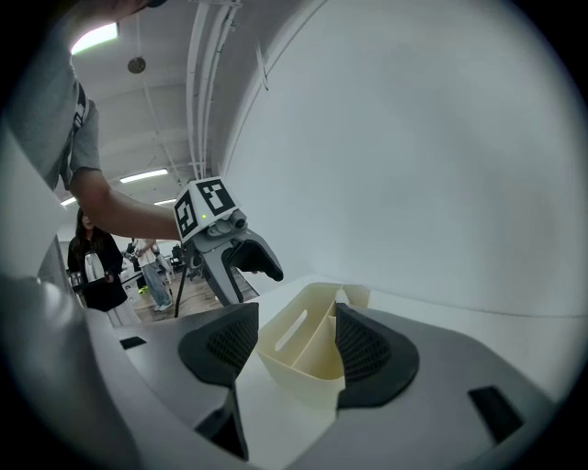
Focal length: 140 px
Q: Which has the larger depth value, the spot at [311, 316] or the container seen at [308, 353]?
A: spot at [311, 316]
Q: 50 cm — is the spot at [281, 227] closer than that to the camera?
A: no
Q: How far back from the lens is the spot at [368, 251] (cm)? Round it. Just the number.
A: 44
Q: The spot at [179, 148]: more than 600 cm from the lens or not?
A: no
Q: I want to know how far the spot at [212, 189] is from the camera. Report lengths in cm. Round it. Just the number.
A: 18
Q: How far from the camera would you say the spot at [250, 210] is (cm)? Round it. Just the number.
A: 143
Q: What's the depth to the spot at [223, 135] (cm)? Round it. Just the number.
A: 204
